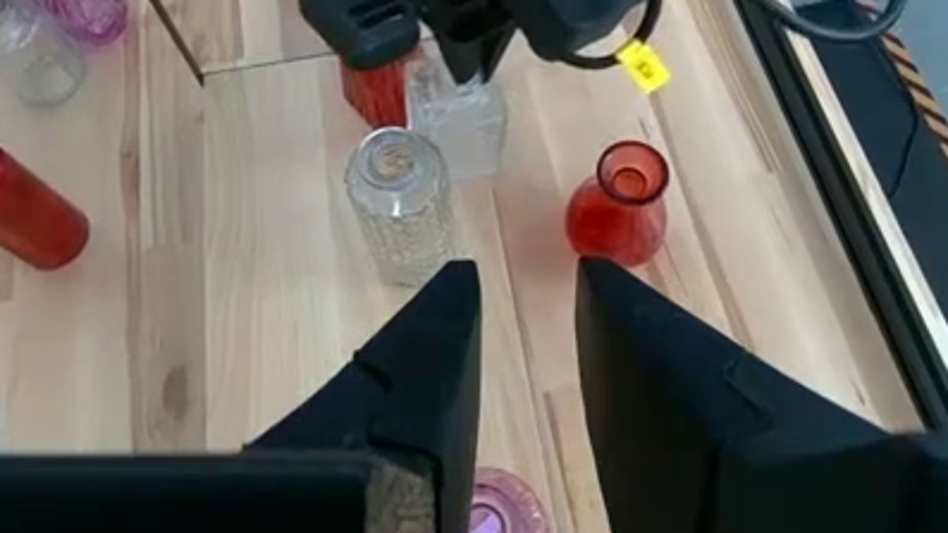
Relative to the jaws, the side-to-side position of the red vase at (617, 209) is 3.5 inches right.
Along where the gripper points, the separation between its tips and the red vase at (617, 209) is 13.3 inches.
